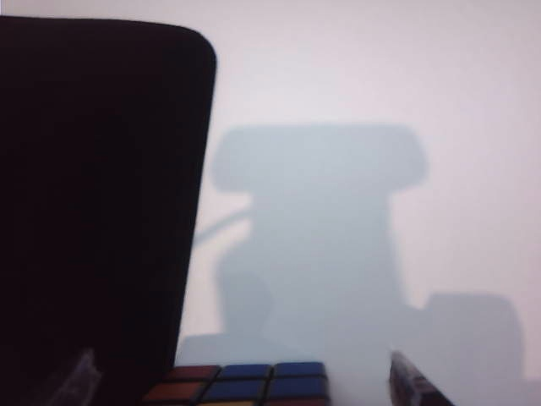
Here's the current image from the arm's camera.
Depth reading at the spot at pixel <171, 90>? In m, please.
approximately 0.158 m
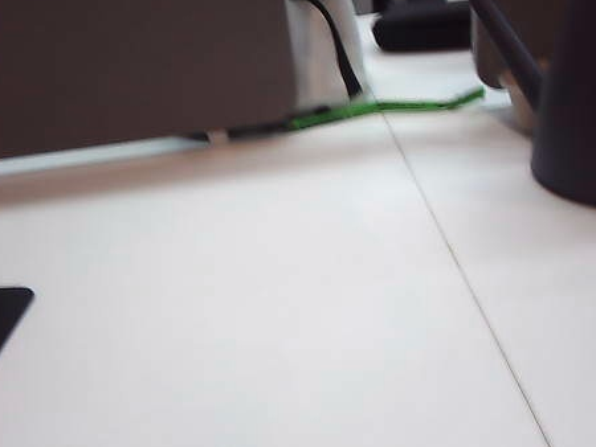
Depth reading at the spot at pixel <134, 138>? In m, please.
approximately 0.696 m
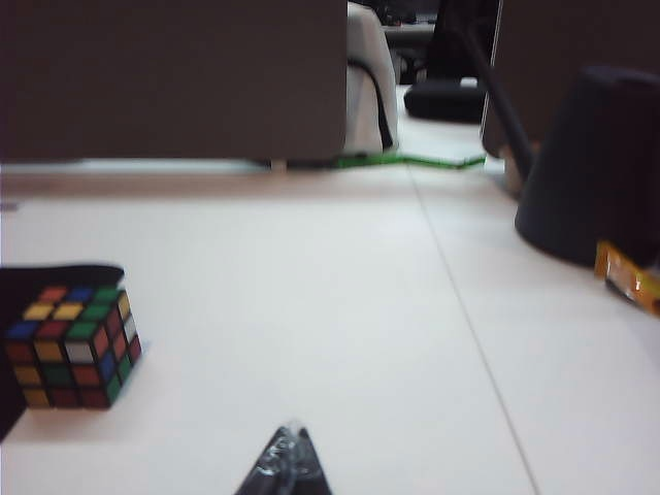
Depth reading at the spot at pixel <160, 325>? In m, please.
approximately 0.389 m
